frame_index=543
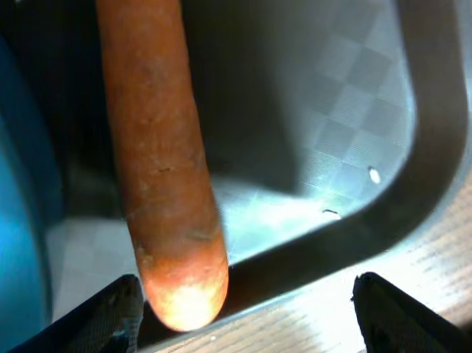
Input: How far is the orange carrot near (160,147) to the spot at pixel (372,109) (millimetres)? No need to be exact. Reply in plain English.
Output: Straight-line distance, the orange carrot near (160,147) to the spot at pixel (372,109): 74 millimetres.
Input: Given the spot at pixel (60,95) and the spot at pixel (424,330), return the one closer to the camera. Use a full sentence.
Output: Of the spot at pixel (60,95) and the spot at pixel (424,330), the lower depth value goes to the spot at pixel (424,330).
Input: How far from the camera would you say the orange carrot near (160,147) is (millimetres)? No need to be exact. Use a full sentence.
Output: The orange carrot near (160,147) is at a depth of 84 millimetres.
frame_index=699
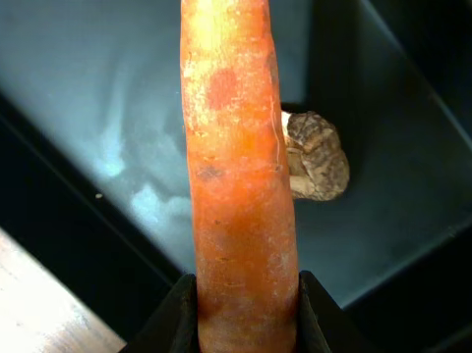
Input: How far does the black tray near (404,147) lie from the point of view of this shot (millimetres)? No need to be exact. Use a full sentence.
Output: The black tray near (404,147) appears at a camera distance of 150 millimetres.
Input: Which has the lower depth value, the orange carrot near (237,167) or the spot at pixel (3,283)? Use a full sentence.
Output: Looking at the orange carrot near (237,167) and the spot at pixel (3,283), the camera sits closer to the orange carrot near (237,167).
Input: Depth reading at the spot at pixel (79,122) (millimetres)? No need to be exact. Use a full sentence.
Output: The spot at pixel (79,122) is at a depth of 165 millimetres.
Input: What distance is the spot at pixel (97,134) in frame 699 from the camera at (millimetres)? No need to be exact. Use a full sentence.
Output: The distance from the camera to the spot at pixel (97,134) in frame 699 is 166 millimetres.
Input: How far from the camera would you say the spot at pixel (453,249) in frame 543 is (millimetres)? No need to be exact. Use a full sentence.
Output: The spot at pixel (453,249) in frame 543 lies at roughly 139 millimetres from the camera.
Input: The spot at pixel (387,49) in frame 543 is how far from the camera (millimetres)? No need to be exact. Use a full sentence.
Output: From the lens, the spot at pixel (387,49) in frame 543 is about 102 millimetres away.
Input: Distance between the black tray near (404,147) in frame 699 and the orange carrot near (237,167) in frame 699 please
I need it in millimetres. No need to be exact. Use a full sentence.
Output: distance from the black tray near (404,147) in frame 699 to the orange carrot near (237,167) in frame 699 is roughly 110 millimetres
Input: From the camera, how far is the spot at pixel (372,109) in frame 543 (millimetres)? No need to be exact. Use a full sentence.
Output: The camera sees the spot at pixel (372,109) in frame 543 at a depth of 109 millimetres.
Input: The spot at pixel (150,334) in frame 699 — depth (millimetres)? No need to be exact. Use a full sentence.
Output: In camera coordinates, the spot at pixel (150,334) in frame 699 has a depth of 61 millimetres.
